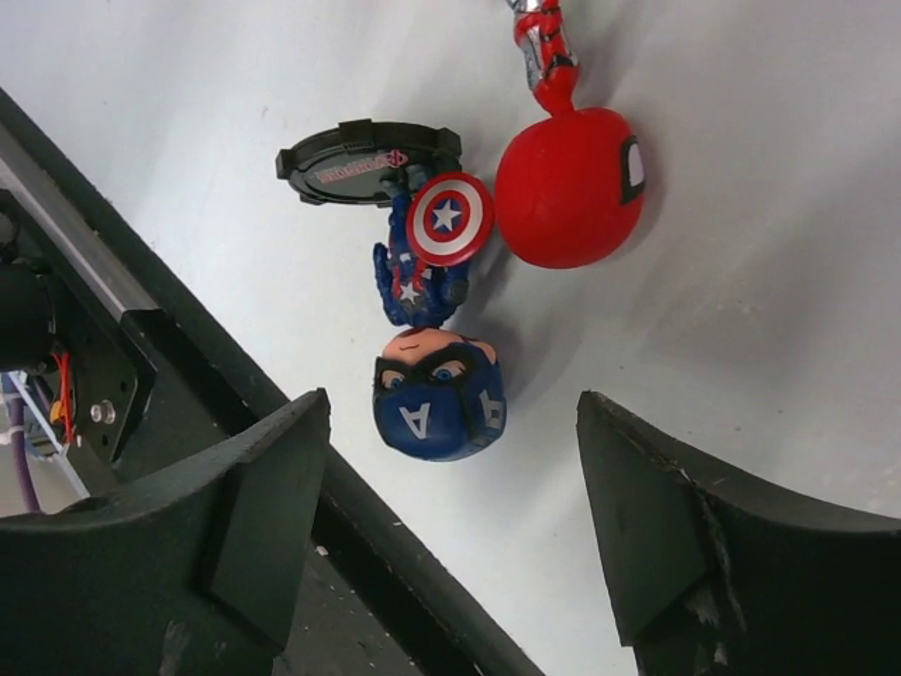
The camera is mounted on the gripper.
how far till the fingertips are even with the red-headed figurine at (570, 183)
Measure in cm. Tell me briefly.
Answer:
3.5 cm or so.
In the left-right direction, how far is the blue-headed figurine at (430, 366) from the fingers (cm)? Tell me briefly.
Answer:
Best guess: 0.6 cm to the left.
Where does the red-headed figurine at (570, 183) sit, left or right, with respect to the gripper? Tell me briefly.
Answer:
Right.
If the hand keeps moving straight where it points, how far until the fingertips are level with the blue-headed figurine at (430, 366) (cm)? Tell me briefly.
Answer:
1.3 cm from the fingertips.
